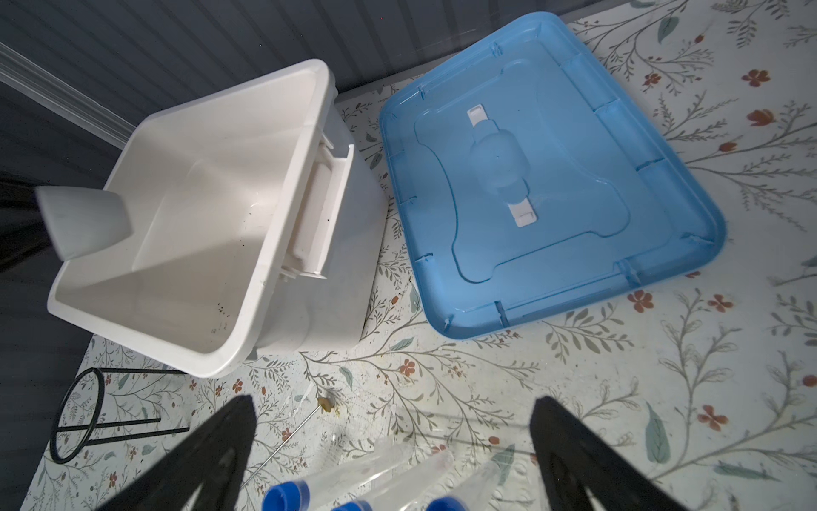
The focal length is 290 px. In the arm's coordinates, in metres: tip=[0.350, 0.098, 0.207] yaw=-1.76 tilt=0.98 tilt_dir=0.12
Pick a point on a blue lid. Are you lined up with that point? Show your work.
Blue lid: at (554, 208)
Spot straight below the gripper: (480, 400)
Gap right in the picture ≈ 0.094 m
Gap up in the picture ≈ 0.157 m
Picture right, in the arm's axes = (cos(yaw), sin(yaw)) = (cos(-1.76), sin(-1.76)) = (-0.188, -0.982)
Picture up, in the arm's axes = (-sin(yaw), cos(yaw)) = (0.982, -0.188)
Move = gap right · picture right + gap up · picture up = 0.094 · (-0.188, -0.982) + 0.157 · (0.982, -0.188) = (0.137, -0.122) m
New position = tip + move = (0.350, 0.098) + (0.137, -0.122) = (0.487, -0.024) m
Distance to move = √(0.137² + (-0.122)²) = 0.183 m
Lined up (within 0.02 m)? 0.183 ≥ 0.02, so no
